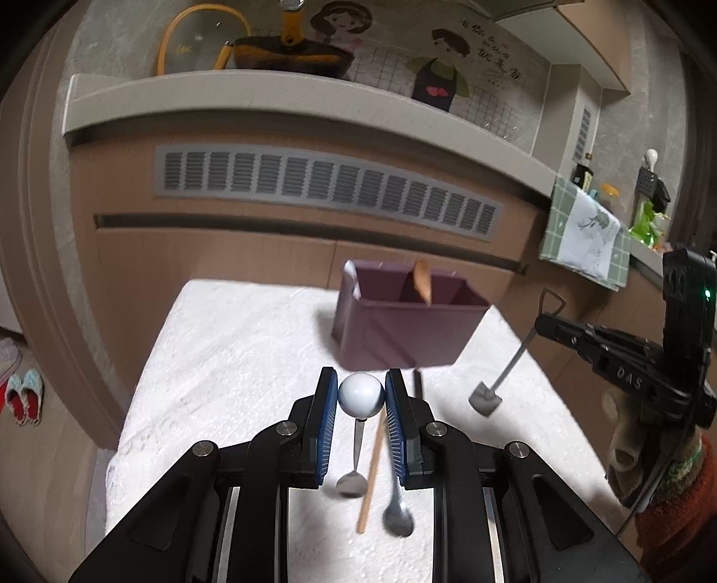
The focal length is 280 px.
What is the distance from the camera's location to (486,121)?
83.8 centimetres

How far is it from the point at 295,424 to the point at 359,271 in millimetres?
269

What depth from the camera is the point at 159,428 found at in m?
0.19

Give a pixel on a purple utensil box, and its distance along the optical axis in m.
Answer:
[403, 328], 0.306 m

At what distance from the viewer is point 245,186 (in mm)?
346

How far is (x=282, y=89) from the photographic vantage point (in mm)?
261

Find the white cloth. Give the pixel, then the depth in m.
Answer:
[224, 359], 0.293 m

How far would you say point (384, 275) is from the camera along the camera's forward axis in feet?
1.14

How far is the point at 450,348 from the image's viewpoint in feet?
1.17

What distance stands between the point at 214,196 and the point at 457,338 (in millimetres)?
397

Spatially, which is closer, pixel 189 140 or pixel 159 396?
pixel 159 396

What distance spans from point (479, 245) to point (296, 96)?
0.41 meters

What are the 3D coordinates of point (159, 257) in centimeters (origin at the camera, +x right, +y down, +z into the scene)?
(-33.2, -7.7, 36.7)

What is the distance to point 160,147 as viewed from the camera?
0.27 metres

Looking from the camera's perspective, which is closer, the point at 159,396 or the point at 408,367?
the point at 159,396

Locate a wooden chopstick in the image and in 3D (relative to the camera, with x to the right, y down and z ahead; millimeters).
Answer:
(372,476), at (13, 162, 223)

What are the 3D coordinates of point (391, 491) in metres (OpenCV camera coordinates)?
(0.030, 0.175, 0.213)

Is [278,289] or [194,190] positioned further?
[278,289]

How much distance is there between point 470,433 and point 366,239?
32.7cm

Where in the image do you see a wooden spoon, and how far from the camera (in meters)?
(424,280), 0.351 meters

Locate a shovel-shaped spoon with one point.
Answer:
(511,363)

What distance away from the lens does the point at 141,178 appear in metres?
0.29
